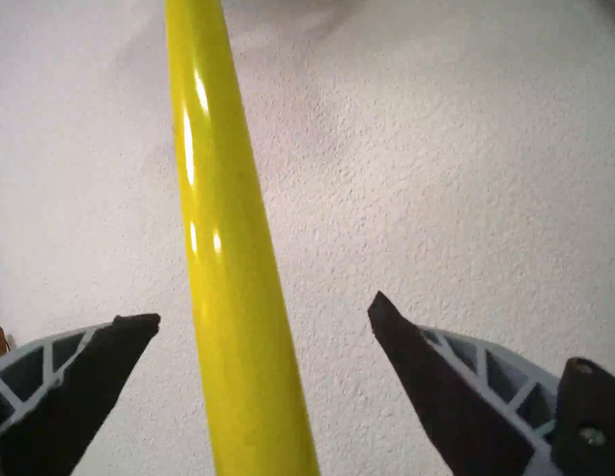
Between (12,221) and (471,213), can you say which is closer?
(471,213)

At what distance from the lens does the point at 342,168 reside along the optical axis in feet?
1.035

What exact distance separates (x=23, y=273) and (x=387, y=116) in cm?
60.6

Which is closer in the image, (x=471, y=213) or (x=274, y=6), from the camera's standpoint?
(x=471, y=213)

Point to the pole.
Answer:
(228, 230)

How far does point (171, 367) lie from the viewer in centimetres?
34.4

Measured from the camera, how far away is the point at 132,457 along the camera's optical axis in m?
0.344

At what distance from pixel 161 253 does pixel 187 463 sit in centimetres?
23.3

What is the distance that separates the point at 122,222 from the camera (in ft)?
1.336

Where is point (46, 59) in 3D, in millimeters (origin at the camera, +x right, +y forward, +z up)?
(-557, 585, 391)

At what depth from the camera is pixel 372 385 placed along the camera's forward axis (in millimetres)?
275

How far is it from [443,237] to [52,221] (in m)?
0.554

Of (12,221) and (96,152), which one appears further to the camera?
(12,221)

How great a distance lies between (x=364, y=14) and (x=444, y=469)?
425 millimetres

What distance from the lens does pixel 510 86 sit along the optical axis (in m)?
0.274

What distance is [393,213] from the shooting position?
29.3 cm

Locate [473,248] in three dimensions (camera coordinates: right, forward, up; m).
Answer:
(0.131, 0.267, -0.008)

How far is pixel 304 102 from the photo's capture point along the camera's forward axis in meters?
0.341
